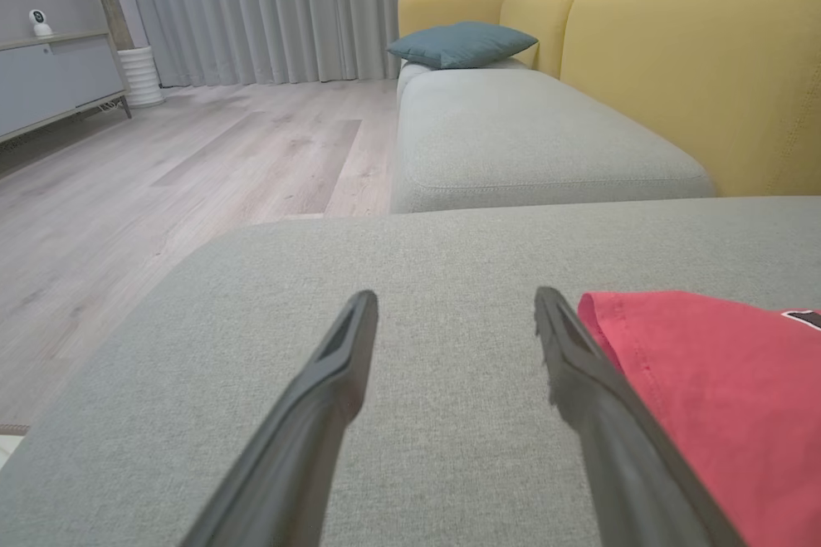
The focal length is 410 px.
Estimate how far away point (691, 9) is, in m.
0.800
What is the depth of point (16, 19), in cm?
200.6
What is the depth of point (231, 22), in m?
3.174
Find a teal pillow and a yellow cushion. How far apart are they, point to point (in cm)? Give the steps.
Teal pillow: at (466, 43), depth ~ 159.9 cm
Yellow cushion: at (788, 56), depth ~ 58.5 cm
Offset across the image ~ 72.6 cm
Depth offset = 159.9 - 58.5 = 101.4 cm
Total distance = sqrt(offset across the image**2 + depth offset**2) = sqrt(72.6**2 + 101.4**2) = 124.7 cm
